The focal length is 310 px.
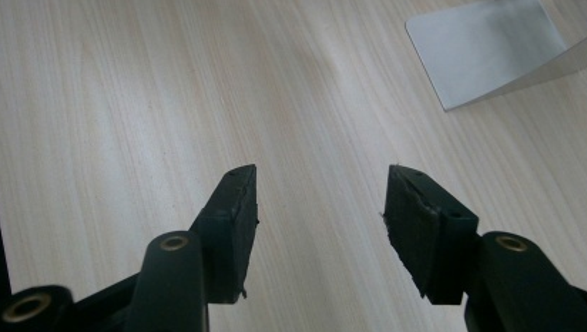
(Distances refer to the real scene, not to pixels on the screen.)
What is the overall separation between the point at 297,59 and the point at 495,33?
0.172 m

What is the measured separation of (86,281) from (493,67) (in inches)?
13.01

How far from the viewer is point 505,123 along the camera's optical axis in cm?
24.1

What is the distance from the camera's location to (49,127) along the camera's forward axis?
202 mm

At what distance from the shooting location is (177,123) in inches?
8.35

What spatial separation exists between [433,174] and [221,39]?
0.185 m

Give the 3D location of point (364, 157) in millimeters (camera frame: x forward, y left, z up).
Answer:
(221, -50, 6)

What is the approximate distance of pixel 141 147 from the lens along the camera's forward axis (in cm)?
20.5

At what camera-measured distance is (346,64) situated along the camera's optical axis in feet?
0.776

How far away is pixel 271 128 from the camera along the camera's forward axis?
0.218 m

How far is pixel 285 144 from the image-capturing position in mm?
217

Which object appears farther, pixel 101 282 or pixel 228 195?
pixel 101 282

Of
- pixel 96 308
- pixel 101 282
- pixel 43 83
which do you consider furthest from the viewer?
pixel 43 83

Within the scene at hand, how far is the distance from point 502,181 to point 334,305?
15.5 centimetres

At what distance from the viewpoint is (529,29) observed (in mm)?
264

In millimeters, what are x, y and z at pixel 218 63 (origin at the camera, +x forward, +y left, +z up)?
(225, 54, 75)

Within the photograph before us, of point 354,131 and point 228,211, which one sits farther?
point 354,131

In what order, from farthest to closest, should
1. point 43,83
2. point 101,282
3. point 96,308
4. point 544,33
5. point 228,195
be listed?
1. point 544,33
2. point 43,83
3. point 101,282
4. point 228,195
5. point 96,308

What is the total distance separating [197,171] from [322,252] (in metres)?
0.099

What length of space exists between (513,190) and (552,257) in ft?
0.174

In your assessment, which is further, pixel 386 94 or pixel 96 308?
pixel 386 94

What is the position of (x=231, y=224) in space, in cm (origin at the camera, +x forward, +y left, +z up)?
(7.2, 1.4, -1.4)

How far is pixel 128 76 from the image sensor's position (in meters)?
0.216
